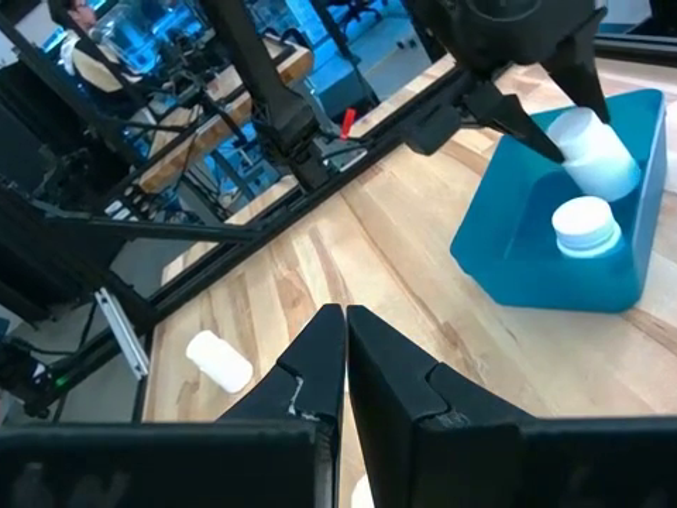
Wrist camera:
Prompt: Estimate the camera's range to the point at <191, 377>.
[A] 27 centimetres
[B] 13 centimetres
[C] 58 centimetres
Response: [C]

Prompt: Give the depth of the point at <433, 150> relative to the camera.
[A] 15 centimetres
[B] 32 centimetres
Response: [B]

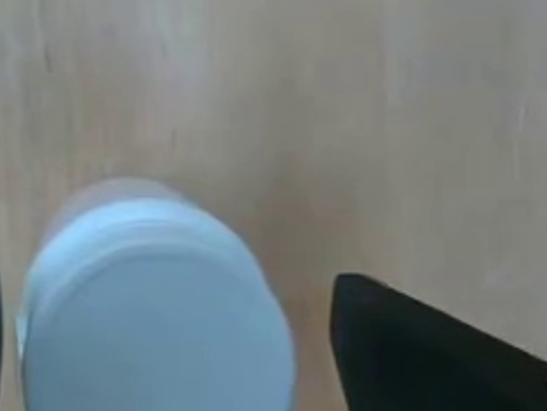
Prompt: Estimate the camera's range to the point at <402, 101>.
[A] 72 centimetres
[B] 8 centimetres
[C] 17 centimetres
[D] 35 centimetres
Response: [C]

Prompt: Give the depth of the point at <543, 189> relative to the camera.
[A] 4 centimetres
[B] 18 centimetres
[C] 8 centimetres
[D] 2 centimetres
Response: [B]

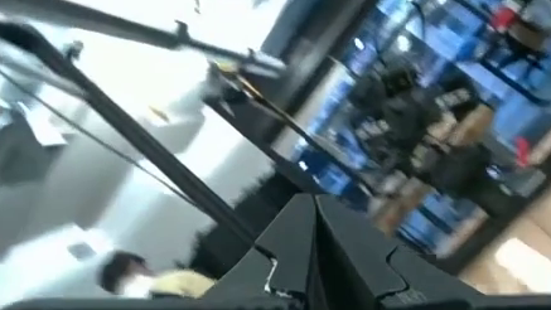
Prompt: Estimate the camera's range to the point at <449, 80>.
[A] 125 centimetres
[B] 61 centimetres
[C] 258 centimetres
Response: [B]

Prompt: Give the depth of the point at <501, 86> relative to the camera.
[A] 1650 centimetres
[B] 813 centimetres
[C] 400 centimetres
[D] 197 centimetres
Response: [C]

